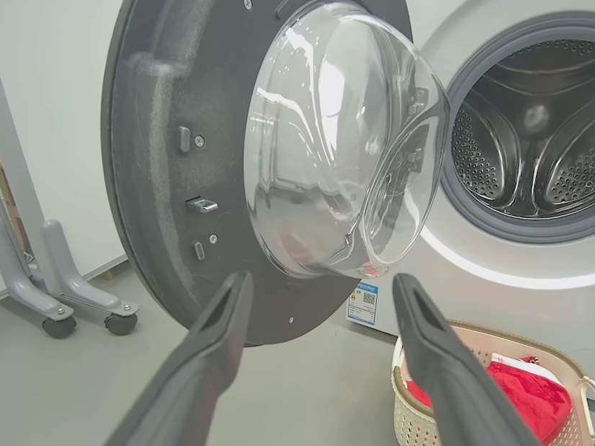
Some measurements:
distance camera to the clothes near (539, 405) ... 18 in
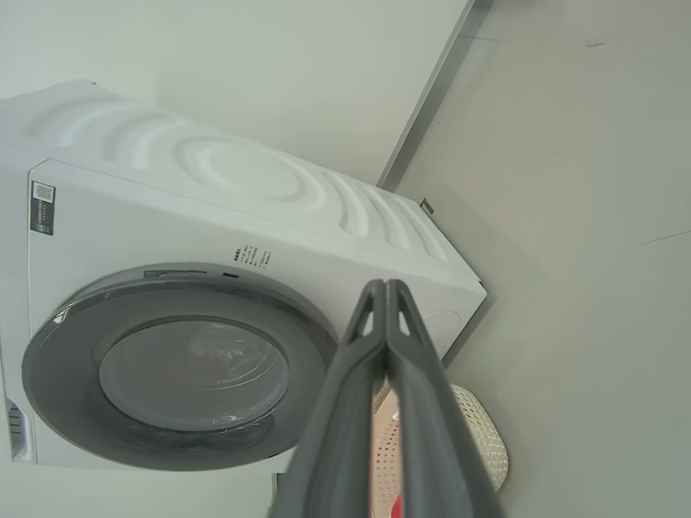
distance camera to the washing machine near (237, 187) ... 23 in
